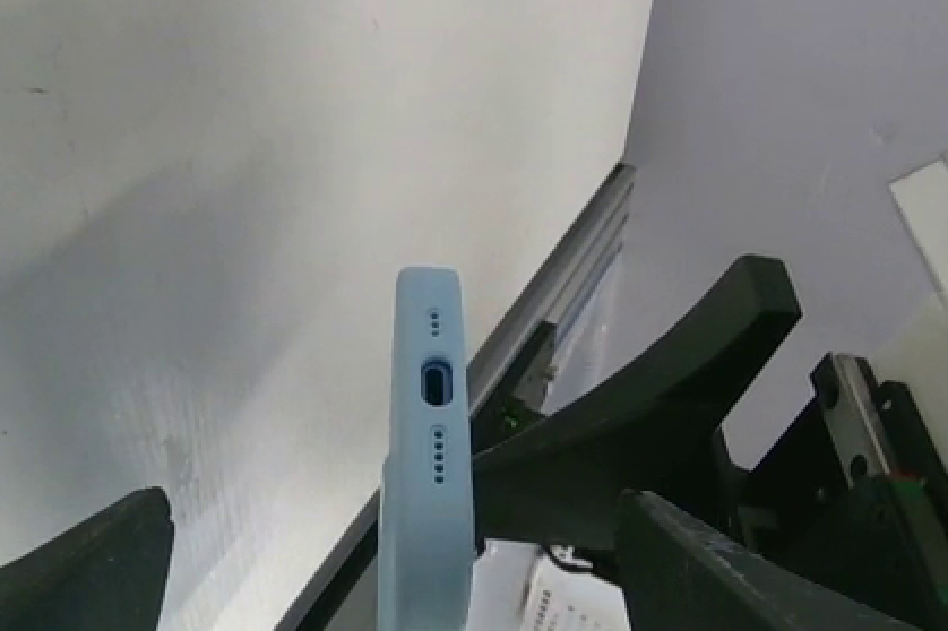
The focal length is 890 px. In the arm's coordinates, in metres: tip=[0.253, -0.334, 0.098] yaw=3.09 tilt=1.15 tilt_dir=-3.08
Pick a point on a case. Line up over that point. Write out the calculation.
Case: at (426, 505)
Spot straight below the gripper: (391, 507)
Error right in the image ~ 0.000 m
Error up in the image ~ 0.003 m
Image right, in the arm's axes = (cos(yaw), sin(yaw)) = (cos(3.09), sin(3.09)) = (-0.999, 0.052)
Image up, in the arm's axes = (-sin(yaw), cos(yaw)) = (-0.052, -0.999)
Move = error right * image right + error up * image up = 0.000 * (-0.999, 0.052) + 0.003 * (-0.052, -0.999) = (0.000, -0.003) m
Goal = tip + move = (0.253, -0.334) + (0.000, -0.003) = (0.253, -0.337) m
Distance to move = sqrt(0.000**2 + (-0.003)**2) = 0.003 m
Lined up before moving (within 0.02 m)? 0.003 < 0.02, so yes
